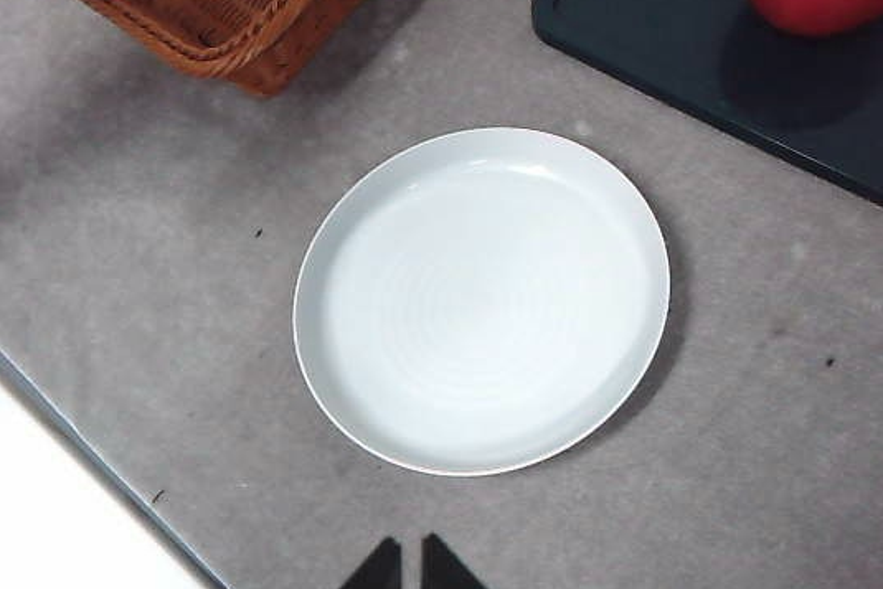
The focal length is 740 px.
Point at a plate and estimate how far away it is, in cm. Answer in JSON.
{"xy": [482, 299], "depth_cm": 37.5}
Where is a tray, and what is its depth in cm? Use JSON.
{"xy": [793, 88], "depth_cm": 36.4}
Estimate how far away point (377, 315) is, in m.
0.387
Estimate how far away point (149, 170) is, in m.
0.469
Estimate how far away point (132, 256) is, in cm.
45.1
